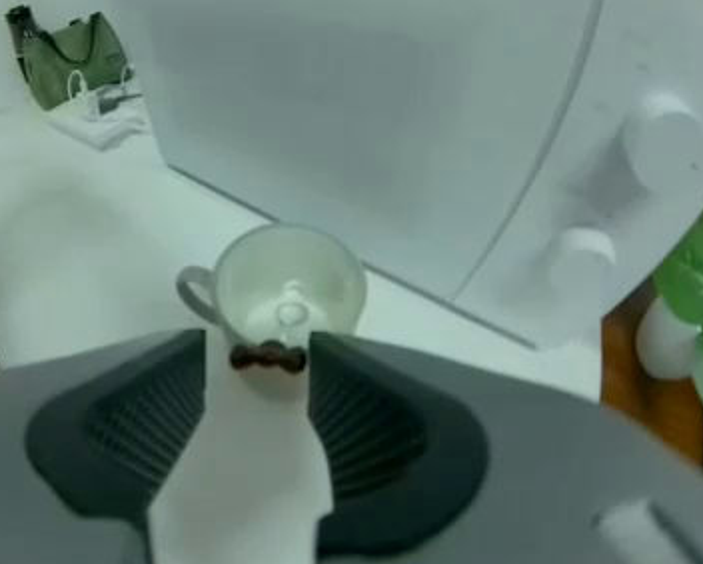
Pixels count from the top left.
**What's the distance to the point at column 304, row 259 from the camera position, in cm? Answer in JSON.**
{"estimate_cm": 16.9}

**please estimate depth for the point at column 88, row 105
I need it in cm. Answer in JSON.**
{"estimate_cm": 28.8}

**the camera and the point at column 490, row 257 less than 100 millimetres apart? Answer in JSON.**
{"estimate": false}

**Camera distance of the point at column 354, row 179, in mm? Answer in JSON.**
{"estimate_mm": 205}

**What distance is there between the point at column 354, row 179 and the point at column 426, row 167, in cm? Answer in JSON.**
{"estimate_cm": 5.2}

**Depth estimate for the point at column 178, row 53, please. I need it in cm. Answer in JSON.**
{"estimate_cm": 16.8}

